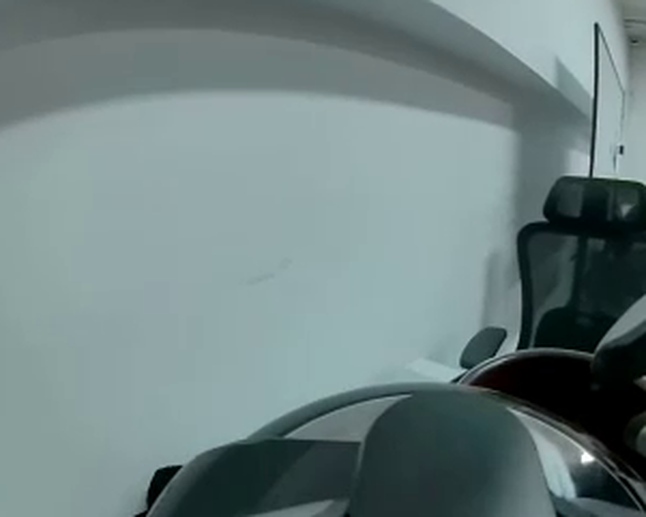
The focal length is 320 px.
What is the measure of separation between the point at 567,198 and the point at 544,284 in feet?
0.943

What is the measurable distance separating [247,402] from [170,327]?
177 mm

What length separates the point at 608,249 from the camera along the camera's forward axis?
72.9cm

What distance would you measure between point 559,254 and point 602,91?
0.654m

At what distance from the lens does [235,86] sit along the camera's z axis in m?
0.489

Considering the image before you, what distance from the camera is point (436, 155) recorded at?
2.625 feet

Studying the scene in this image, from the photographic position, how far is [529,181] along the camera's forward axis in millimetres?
1228

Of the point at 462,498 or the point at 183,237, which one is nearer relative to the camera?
the point at 462,498

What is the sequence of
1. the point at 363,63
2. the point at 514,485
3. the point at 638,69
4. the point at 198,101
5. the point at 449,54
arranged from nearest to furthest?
the point at 514,485
the point at 198,101
the point at 363,63
the point at 449,54
the point at 638,69

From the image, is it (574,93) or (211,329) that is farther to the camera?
(574,93)

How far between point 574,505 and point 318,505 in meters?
0.085

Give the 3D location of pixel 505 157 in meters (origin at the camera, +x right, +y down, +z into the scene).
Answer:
(0.618, -0.398, 1.057)

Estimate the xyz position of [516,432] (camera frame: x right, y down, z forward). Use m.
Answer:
(0.065, 0.060, 0.087)

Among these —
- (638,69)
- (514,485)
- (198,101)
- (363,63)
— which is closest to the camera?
(514,485)

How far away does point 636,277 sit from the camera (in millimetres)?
662

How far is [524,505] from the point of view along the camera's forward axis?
66 mm

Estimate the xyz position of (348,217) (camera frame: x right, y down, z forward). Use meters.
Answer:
(0.047, -0.078, 0.646)

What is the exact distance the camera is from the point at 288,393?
575mm

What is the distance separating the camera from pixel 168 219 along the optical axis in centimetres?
45.2

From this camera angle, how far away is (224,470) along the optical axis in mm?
129

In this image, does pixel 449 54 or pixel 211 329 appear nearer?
pixel 211 329

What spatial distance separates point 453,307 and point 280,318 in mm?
587

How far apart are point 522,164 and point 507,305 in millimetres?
602
